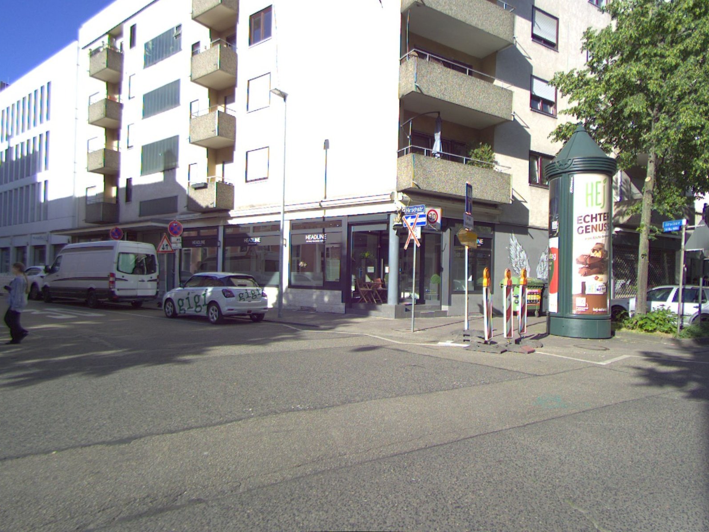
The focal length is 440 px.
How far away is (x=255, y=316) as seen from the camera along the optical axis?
1378 cm

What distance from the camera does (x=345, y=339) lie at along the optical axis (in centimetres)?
1009

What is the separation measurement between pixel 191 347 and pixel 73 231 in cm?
2283

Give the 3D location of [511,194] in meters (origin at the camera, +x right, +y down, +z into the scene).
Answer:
(6.27, -2.74, 17.40)

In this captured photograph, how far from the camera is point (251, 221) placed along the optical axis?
18.6 meters

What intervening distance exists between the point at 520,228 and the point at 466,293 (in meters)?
3.79

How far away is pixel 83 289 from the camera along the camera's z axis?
1764cm

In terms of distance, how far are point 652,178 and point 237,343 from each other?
14236 mm

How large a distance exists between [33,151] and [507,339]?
38410 millimetres

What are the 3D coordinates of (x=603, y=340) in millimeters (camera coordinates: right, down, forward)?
(6091, 1757, 10594)

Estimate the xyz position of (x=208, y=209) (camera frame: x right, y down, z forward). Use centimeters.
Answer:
(-681, -250, 2044)

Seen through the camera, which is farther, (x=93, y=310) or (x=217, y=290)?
(x=93, y=310)

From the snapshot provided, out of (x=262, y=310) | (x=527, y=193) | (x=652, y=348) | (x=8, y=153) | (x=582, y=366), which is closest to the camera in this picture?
(x=582, y=366)

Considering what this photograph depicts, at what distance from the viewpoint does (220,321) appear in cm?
1331

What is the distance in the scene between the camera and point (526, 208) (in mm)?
17852

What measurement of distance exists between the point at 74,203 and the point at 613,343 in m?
31.6

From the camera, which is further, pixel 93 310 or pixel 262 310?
pixel 93 310

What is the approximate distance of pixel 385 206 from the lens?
14642mm

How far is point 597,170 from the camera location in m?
10.9

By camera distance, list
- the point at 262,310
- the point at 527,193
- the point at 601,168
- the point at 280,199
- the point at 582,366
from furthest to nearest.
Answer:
the point at 527,193 → the point at 280,199 → the point at 262,310 → the point at 601,168 → the point at 582,366

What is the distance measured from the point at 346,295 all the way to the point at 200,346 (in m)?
7.52

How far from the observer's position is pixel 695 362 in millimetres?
7987

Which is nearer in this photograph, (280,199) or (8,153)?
(280,199)
